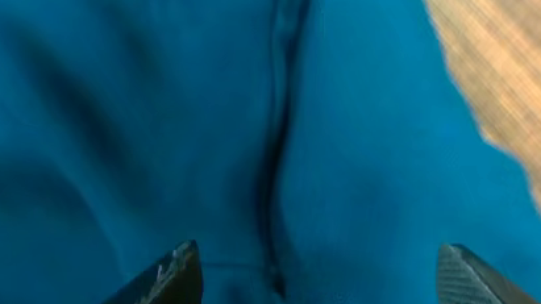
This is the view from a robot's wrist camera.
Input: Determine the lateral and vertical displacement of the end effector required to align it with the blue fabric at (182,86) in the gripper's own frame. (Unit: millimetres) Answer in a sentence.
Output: Move 57 mm left and 10 mm up to align with the blue fabric.
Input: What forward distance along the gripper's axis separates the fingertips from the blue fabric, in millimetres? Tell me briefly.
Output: 80 mm.
